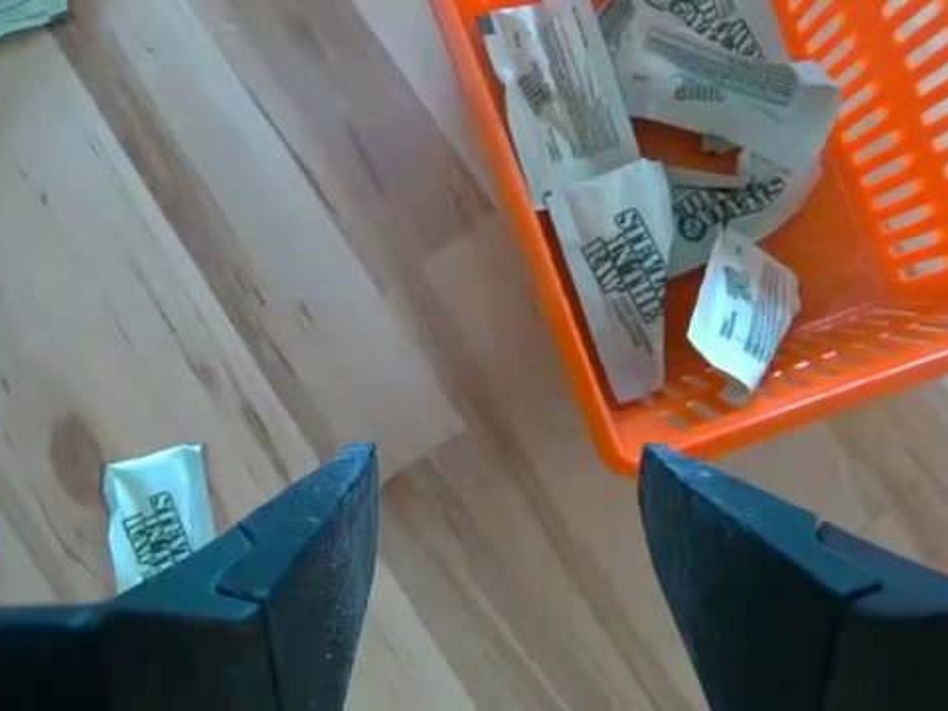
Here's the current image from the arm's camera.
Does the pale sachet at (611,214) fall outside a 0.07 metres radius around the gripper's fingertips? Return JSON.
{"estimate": true}

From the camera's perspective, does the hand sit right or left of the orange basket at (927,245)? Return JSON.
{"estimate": "left"}

